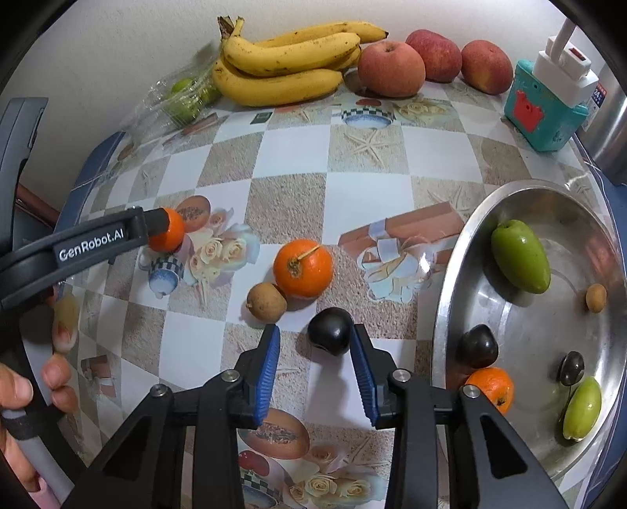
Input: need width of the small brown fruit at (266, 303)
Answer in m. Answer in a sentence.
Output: The small brown fruit at (266, 303) has a width of 0.025 metres.
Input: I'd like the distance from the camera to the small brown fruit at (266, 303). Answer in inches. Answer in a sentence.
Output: The small brown fruit at (266, 303) is at a depth of 5.6 inches.
